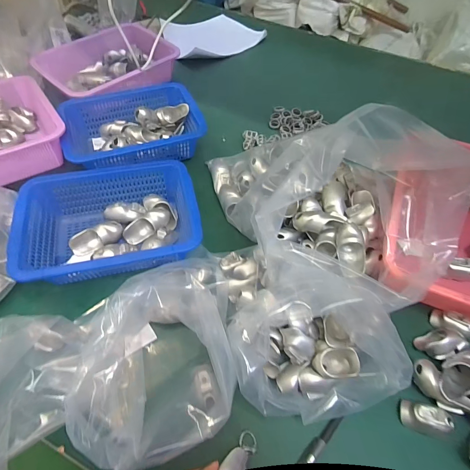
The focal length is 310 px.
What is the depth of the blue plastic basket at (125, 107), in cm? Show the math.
Endpoints: (61, 140), (206, 125)
Physical span ≈ 30.1 cm
Span in the image = √((206 - 61)² + (140 - 125)²) = 146 px
Distance from the camera = focal length · physical span / span in the image = 310 · 30.1 / 146 = 63.9 cm
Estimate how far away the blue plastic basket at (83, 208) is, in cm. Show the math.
Endpoints: (8, 237), (200, 213)
Physical span ≈ 32.1 cm
Span in the image = √((200 - 8)² + (237 - 213)²) = 193 px
Distance from the camera = focal length · physical span / span in the image = 310 · 32.1 / 193 = 51.6 cm
